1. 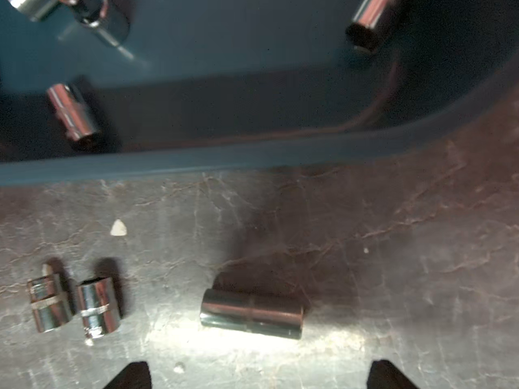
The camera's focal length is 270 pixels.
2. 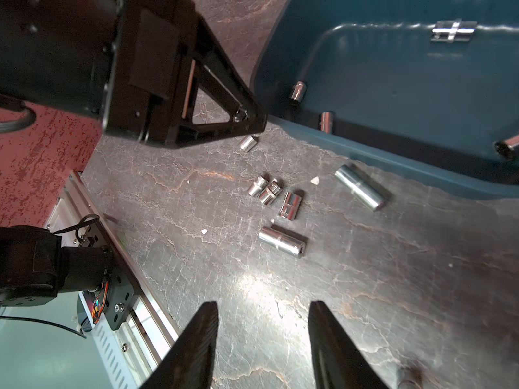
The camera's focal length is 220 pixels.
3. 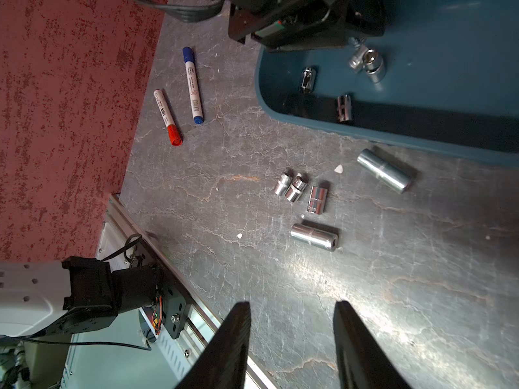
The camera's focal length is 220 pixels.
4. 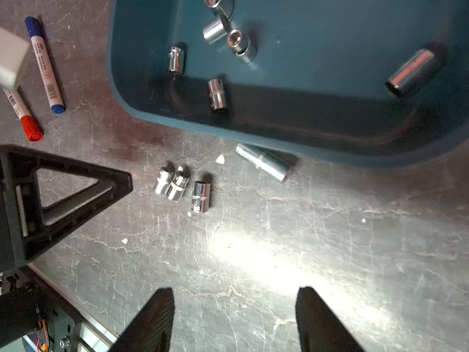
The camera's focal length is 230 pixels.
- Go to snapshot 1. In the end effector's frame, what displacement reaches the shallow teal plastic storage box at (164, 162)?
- For the jaws to reach the shallow teal plastic storage box at (164, 162), they need to travel 2.3 centimeters left, 6.9 centimeters up and 0.6 centimeters forward.
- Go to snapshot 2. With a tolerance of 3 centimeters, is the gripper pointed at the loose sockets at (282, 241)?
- nope
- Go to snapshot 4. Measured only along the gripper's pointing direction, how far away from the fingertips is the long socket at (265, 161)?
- The gripper's remaining advance to be level with the long socket at (265, 161) is 10.8 centimeters.
